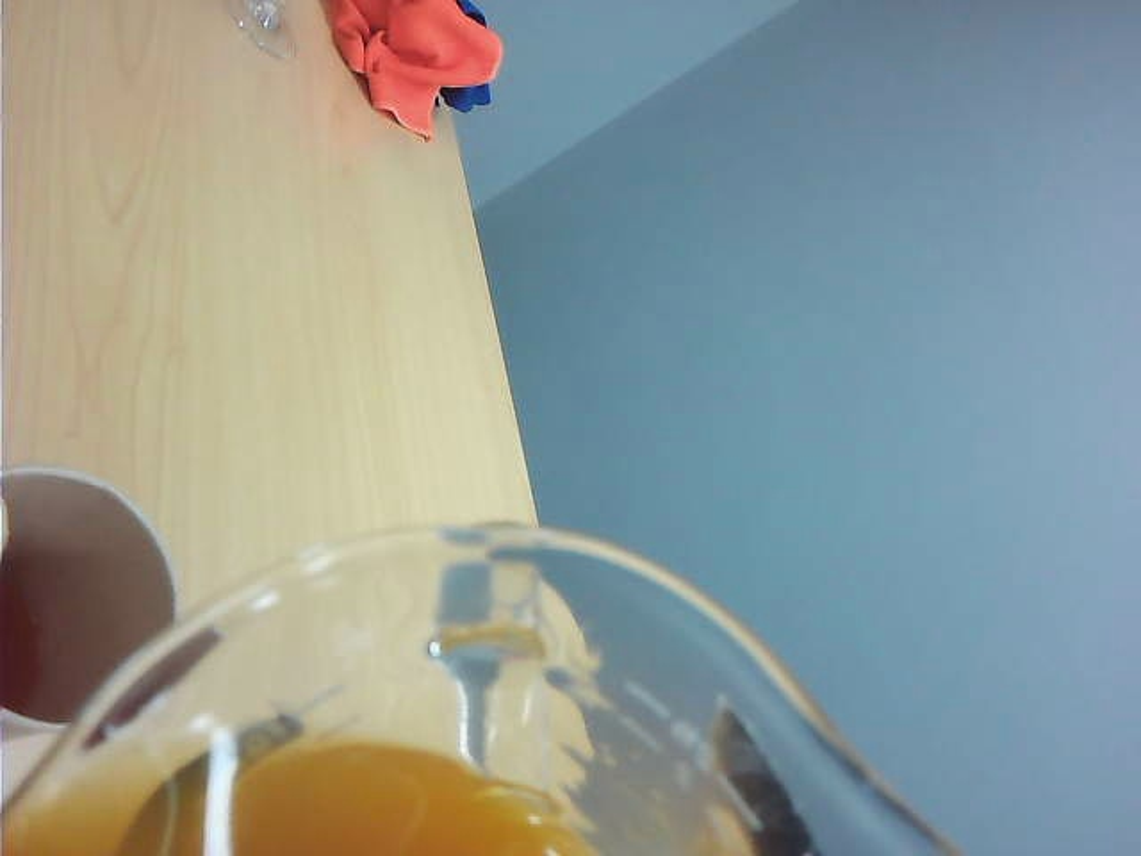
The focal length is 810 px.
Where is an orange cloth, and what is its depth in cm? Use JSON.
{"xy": [414, 49], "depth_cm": 76.9}
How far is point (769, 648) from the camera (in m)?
1.574
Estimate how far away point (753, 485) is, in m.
1.760
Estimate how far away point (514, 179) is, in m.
2.500
